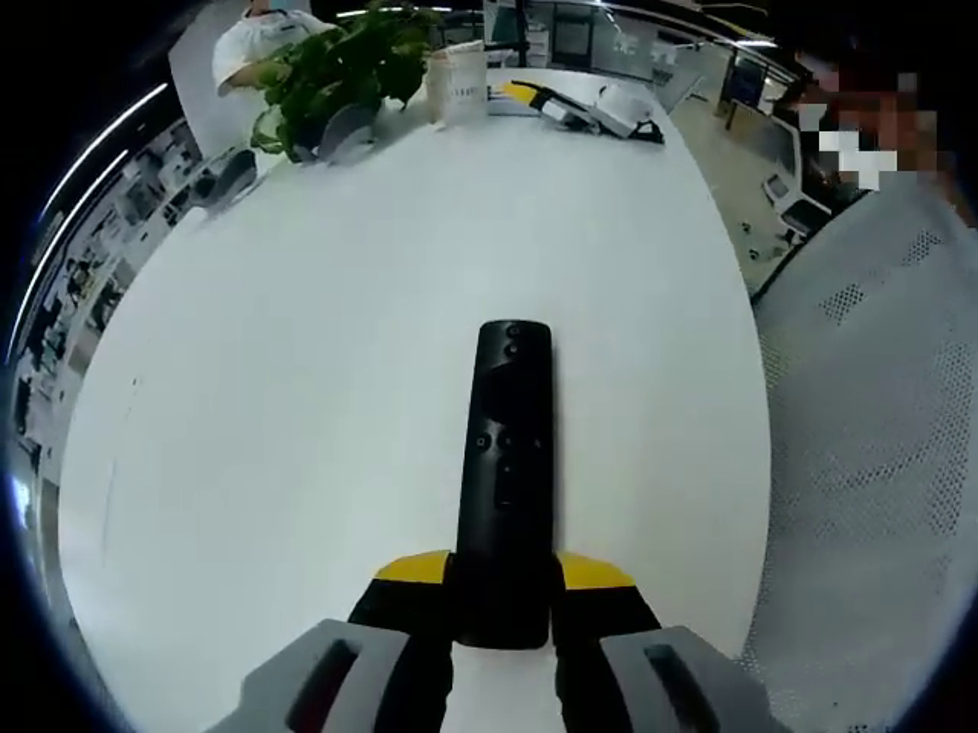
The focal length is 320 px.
How far off is the slim black remote control from whoever took this picture?
A. 99 mm
B. 56 mm
A

What gripper opening do I need for the slim black remote control?
A. 68 mm
B. 34 mm
B

